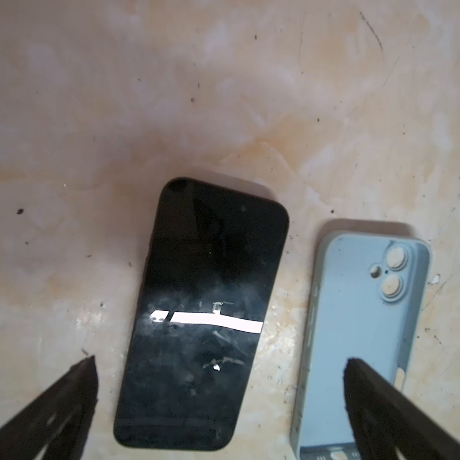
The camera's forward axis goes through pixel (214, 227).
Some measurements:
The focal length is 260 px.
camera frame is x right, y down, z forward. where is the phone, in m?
(-0.009, 0.044, 0.146)
